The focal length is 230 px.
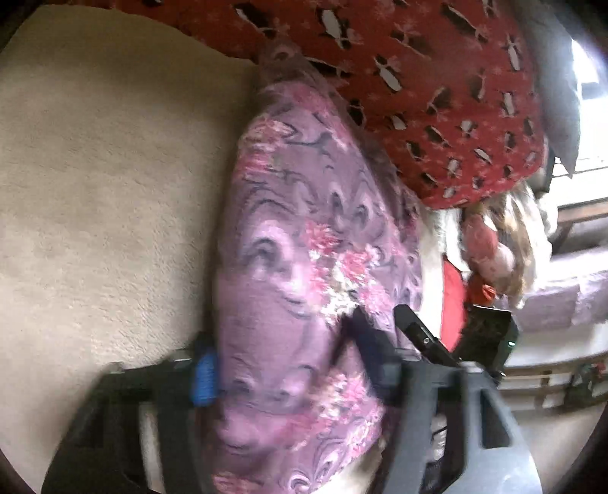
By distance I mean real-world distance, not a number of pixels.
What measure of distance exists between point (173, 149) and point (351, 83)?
0.214 m

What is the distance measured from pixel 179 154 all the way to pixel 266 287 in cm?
9.7

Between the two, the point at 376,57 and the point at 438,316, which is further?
the point at 438,316

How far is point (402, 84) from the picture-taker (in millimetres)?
197

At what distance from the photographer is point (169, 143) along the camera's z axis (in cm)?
11.5

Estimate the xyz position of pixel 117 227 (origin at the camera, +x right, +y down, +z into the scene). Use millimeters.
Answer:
(-91, -11, 96)

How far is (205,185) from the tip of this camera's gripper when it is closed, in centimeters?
9.1

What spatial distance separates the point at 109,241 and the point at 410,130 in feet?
1.134

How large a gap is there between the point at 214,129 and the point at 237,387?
14.9 centimetres

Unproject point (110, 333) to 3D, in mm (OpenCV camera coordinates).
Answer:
(-94, 43, 86)

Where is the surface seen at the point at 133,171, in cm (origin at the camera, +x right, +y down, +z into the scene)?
(-8.8, -4.2, 10.1)

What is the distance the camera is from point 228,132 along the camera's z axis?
0.469 feet

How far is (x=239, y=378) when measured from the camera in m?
0.080

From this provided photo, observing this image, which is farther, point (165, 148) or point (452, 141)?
point (452, 141)

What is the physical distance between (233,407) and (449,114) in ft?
1.161

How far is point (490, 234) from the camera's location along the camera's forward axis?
53.9 cm

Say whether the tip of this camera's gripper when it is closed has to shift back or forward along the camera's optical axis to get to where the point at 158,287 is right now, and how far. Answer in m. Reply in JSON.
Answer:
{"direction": "back", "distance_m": 0.022}

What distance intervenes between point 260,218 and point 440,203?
1.510 feet

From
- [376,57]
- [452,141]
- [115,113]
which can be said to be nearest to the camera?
[115,113]

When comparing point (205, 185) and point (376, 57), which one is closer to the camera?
point (205, 185)

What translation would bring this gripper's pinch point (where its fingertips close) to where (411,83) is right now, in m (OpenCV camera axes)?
(0.134, -0.223, 0.061)

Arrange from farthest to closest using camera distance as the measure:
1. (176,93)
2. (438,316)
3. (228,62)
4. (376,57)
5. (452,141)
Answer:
(438,316), (452,141), (376,57), (228,62), (176,93)

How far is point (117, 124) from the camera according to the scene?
9.2 cm

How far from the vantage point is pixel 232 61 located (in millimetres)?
152

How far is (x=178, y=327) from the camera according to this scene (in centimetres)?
11.3

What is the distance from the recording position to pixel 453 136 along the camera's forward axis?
24.7cm

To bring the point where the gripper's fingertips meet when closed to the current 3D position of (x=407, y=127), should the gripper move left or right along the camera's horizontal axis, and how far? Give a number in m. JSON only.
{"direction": "right", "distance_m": 0.155}
